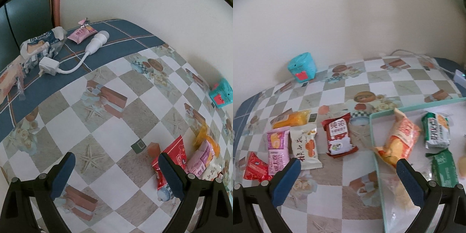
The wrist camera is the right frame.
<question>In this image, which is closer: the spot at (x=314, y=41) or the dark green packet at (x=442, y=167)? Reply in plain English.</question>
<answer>The dark green packet at (x=442, y=167) is nearer.</answer>
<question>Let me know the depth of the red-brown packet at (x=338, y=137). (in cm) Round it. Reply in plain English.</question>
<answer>19 cm or so.</answer>
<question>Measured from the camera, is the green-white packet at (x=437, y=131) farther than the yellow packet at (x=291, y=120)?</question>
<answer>nope</answer>
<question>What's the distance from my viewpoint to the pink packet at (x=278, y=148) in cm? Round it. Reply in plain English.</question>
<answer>I'd say 19 cm.</answer>
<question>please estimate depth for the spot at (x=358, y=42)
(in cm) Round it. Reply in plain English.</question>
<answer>The depth is 35 cm.</answer>
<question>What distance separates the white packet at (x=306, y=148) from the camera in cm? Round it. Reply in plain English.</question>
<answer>About 19 cm.</answer>
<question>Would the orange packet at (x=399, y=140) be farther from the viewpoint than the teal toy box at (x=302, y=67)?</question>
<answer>nope</answer>
